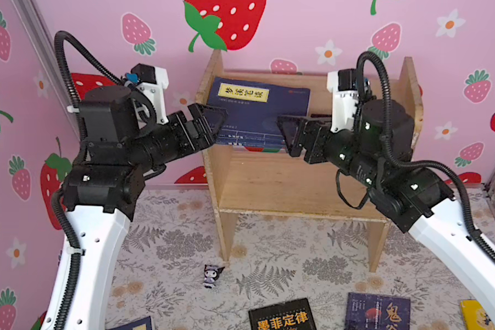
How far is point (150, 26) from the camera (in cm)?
90.9
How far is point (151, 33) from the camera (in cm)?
92.5
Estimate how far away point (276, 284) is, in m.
1.03
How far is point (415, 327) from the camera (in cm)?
94.7
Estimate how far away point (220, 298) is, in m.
1.00
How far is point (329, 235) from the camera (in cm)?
113.1
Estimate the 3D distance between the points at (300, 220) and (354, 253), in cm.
18.2
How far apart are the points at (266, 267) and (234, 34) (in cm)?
57.3
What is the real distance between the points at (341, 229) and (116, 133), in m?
0.75
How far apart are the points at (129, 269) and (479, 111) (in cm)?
102.3
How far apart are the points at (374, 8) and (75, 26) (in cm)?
66.9
